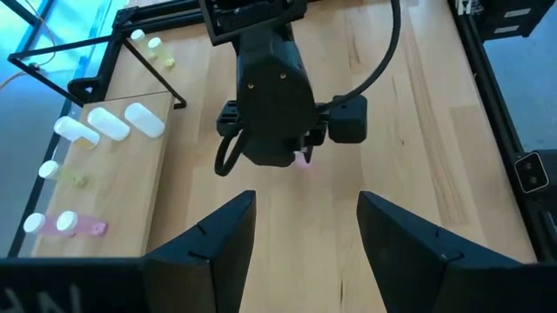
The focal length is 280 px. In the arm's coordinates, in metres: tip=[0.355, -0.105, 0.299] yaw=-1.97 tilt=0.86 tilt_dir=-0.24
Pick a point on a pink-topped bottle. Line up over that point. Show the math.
Pink-topped bottle: pixel (74, 223)
Spot straight below the gripper: (331, 281)
Offset right in the picture ≈ -0.333 m
Offset up in the picture ≈ 0.069 m
Picture right, in the arm's axes = (cos(yaw), sin(yaw)) = (cos(-1.97), sin(-1.97)) = (-0.389, -0.921)
Picture up, in the arm's axes = (-sin(yaw), cos(yaw)) = (0.921, -0.389)
Move = offset right · picture right + offset up · picture up = -0.333 · (-0.389, -0.921) + 0.069 · (0.921, -0.389) = (0.193, 0.280) m
Goal = tip + move = (0.355, -0.105) + (0.193, 0.280) = (0.548, 0.175) m
Distance to move = √(0.193² + 0.280²) = 0.340 m
Lined up before moving (within 0.02 m)? 0.340 ≥ 0.02, so no
